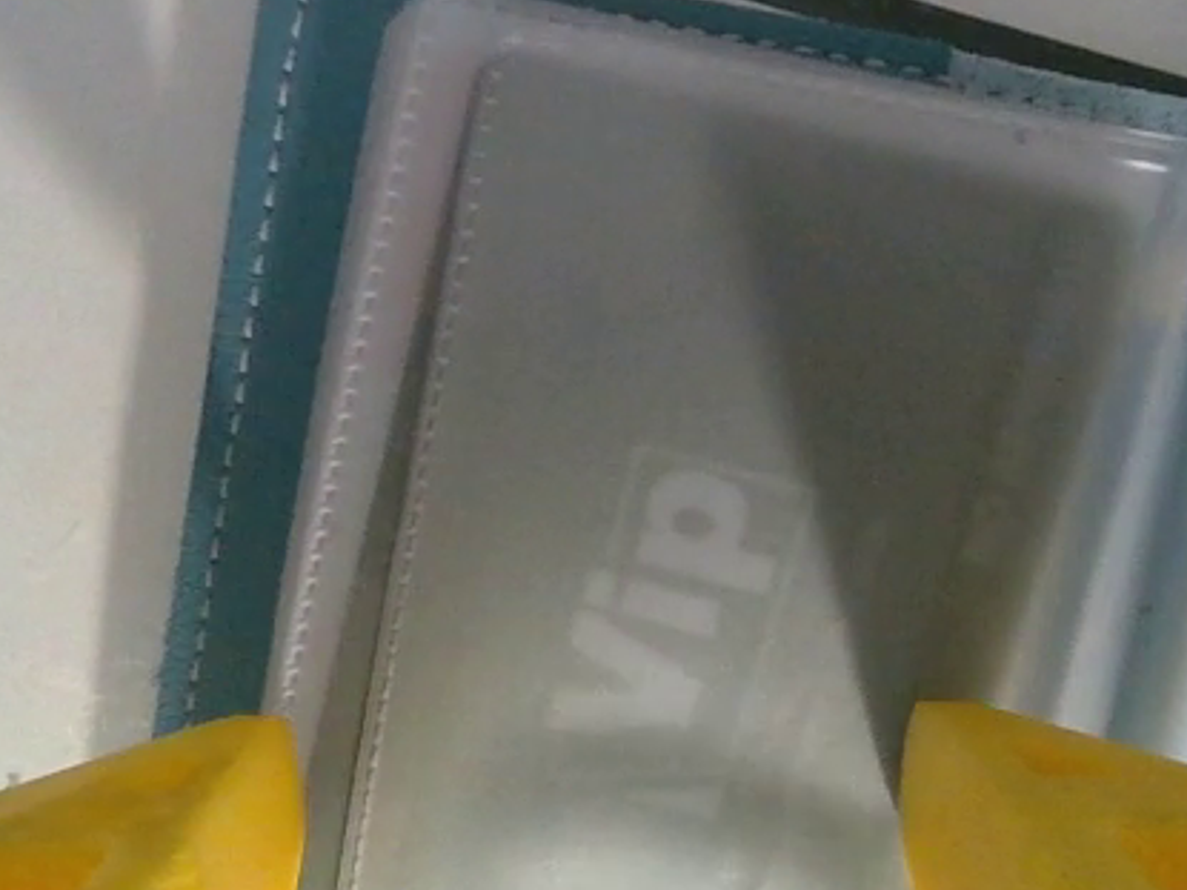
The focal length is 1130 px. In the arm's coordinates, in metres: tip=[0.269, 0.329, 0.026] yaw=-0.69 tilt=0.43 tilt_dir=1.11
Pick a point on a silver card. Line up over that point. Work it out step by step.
Silver card: pixel (716, 605)
Spot straight below the gripper: (601, 746)
Offset right in the picture ≈ 0.010 m
Offset up in the picture ≈ 0.013 m
Picture right, in the arm's axes = (cos(yaw), sin(yaw)) = (cos(-0.69), sin(-0.69)) = (0.771, -0.637)
Picture up, in the arm's axes = (-sin(yaw), cos(yaw)) = (0.637, 0.771)
Move = offset right * picture right + offset up * picture up = 0.010 * (0.771, -0.637) + 0.013 * (0.637, 0.771) = (0.016, 0.004) m
Goal = tip + move = (0.269, 0.329) + (0.016, 0.004) = (0.285, 0.333) m
Distance to move = sqrt(0.016^2 + 0.004^2) = 0.016 m
Lined up before the move (within 0.02 m)? 0.016 < 0.02, so yes
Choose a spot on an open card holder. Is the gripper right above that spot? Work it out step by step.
Open card holder: pixel (273, 373)
Spot straight below the gripper: (601, 746)
Offset right in the picture ≈ -0.029 m
Offset up in the picture ≈ 0.034 m
Picture right, in the arm's axes = (cos(yaw), sin(yaw)) = (cos(-0.69), sin(-0.69)) = (0.771, -0.637)
Picture up, in the arm's axes = (-sin(yaw), cos(yaw)) = (0.637, 0.771)
Move = offset right * picture right + offset up * picture up = -0.029 * (0.771, -0.637) + 0.034 * (0.637, 0.771) = (-0.001, 0.045) m
Goal = tip + move = (0.269, 0.329) + (-0.001, 0.045) = (0.268, 0.374) m
Distance to move = sqrt((-0.001)^2 + 0.045^2) = 0.045 m
Lined up (within 0.02 m)? 0.045 >= 0.02, so no
